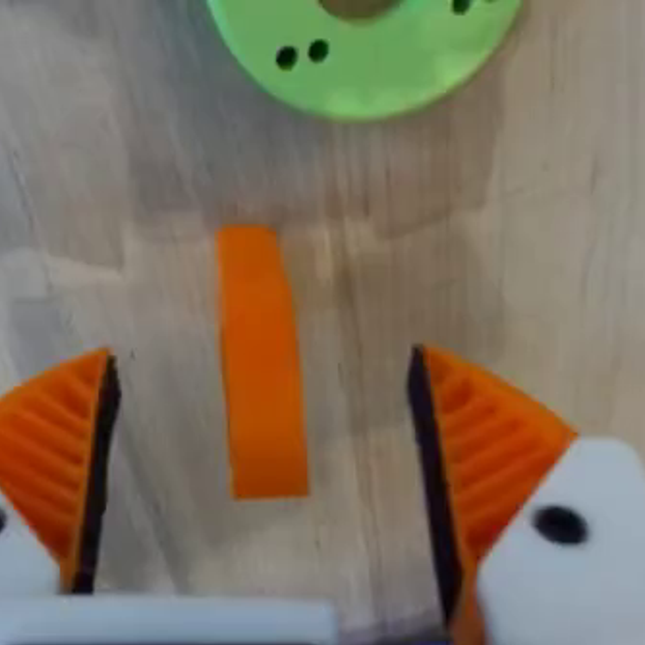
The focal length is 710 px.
Measure the width of the small orange curved strip at pixel column 259, row 354 from the image. Round it.

0.02 m

Let me know the depth of the small orange curved strip at pixel column 259, row 354. Round it.

0.17 m

